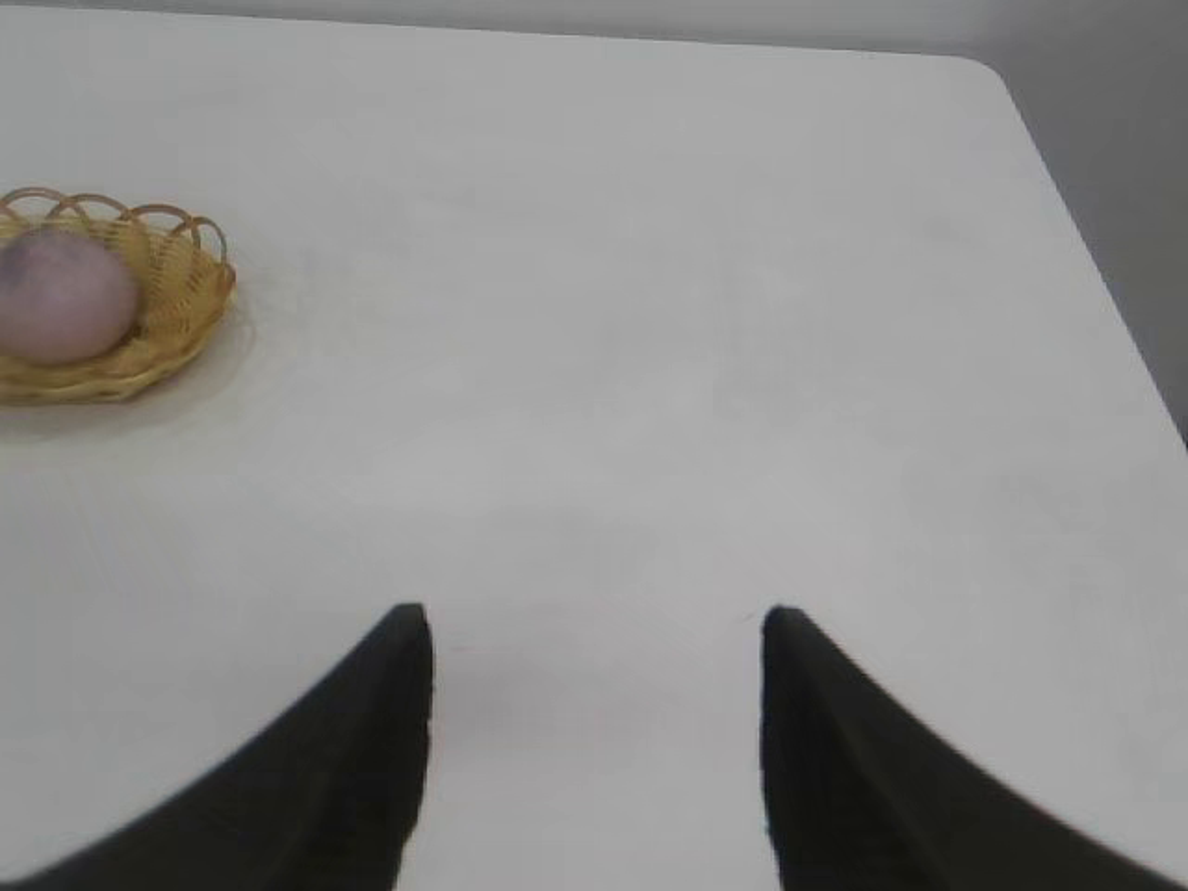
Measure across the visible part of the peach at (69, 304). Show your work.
Real size ≈ 6.0 cm
Opposite edges: (69, 232), (69, 362)
Size in pixels = 362 − 232 = 130 px
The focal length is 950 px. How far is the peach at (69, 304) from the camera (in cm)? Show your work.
Depth = focal length × real size / size in pixels = 950 × 6.0 / 130 = 43.8 cm
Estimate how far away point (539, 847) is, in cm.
32.5
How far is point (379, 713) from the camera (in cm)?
9.4
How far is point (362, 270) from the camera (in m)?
0.507
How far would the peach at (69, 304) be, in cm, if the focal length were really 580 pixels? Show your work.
Depth = focal length × real size / size in pixels = 580 × 6.0 / 130 = 26.8 cm
